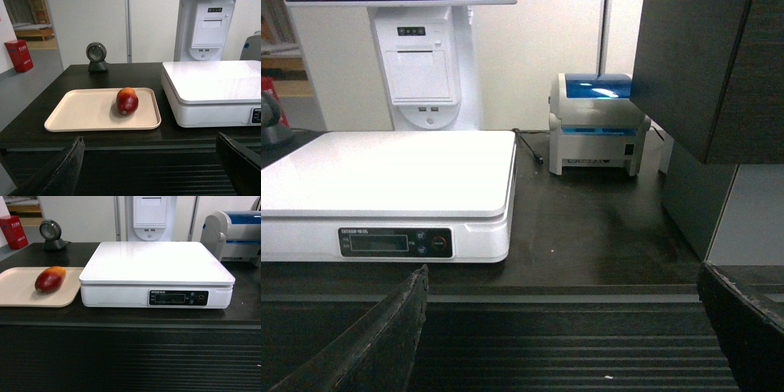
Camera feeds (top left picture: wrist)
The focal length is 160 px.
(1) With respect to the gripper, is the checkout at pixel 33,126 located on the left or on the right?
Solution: Left
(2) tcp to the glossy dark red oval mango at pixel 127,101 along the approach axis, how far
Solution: ~30.5 cm
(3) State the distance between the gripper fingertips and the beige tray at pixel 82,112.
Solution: ~41.6 cm
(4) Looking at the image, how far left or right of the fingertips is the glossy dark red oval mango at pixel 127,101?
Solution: 2.6 cm left
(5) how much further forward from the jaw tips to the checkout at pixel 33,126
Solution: ~26.8 cm
